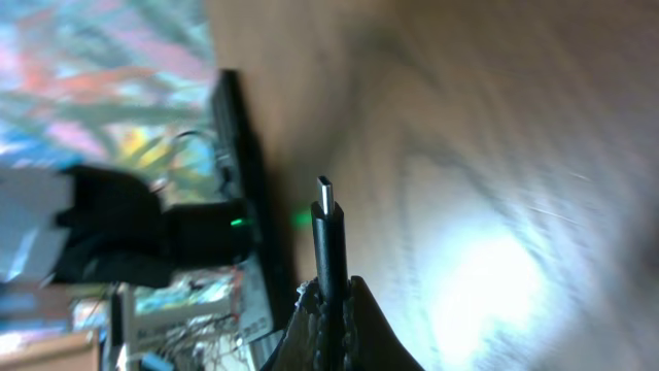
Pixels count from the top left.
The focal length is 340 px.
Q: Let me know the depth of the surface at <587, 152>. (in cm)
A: 12.5 cm
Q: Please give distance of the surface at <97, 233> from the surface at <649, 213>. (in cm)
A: 29.6 cm
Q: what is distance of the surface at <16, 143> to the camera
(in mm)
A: 900 mm
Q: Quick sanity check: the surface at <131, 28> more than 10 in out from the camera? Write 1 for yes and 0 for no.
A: 1
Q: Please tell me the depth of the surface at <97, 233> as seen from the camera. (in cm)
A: 23.2 cm
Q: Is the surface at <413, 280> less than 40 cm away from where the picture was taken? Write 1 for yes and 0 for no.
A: 1
